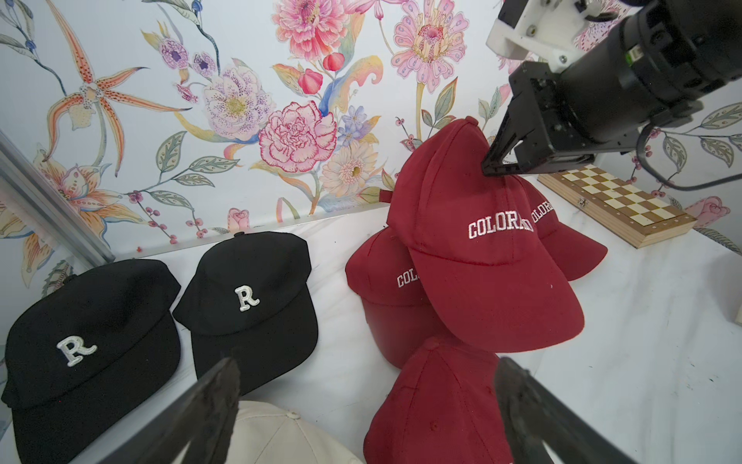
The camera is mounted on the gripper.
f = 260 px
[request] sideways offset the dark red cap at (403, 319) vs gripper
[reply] 0.050 m to the right.
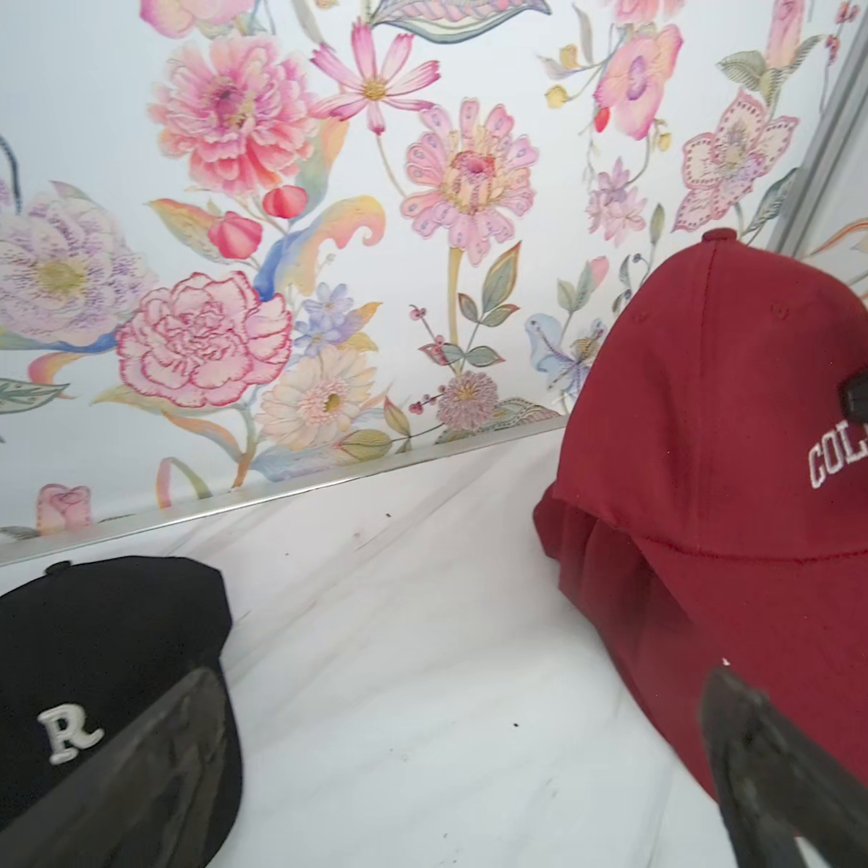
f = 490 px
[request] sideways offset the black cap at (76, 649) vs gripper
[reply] 0.244 m to the left.
